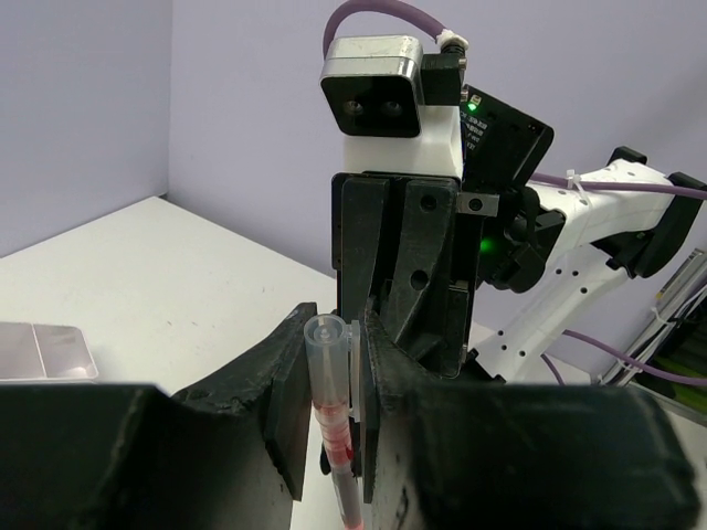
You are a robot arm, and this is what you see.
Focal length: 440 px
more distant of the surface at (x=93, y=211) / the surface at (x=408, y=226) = surface at (x=93, y=211)
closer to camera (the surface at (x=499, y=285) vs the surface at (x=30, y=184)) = surface at (x=499, y=285)
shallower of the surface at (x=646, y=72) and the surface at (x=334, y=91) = surface at (x=334, y=91)
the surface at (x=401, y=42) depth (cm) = 17.7
